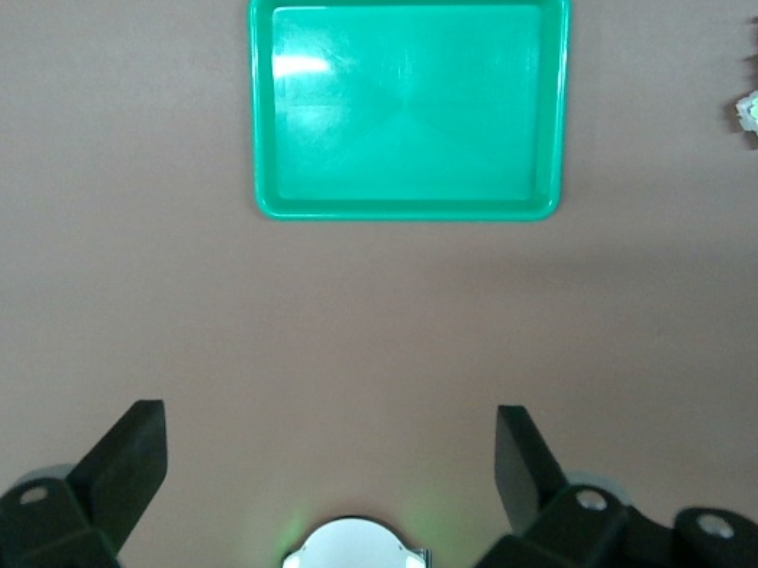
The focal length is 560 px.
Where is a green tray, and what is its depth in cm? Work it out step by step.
Location: (409, 210)
Endpoints: (251, 100), (565, 100)
Apparent span = 565 − 251 = 314 px
Real span ≈ 33.9 cm
Distance = focal length × real span ÷ apparent span = 560 × 33.9 ÷ 314 = 60.5 cm
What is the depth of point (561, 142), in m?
0.61
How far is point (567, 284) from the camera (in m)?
0.66
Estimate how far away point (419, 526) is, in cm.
73.9
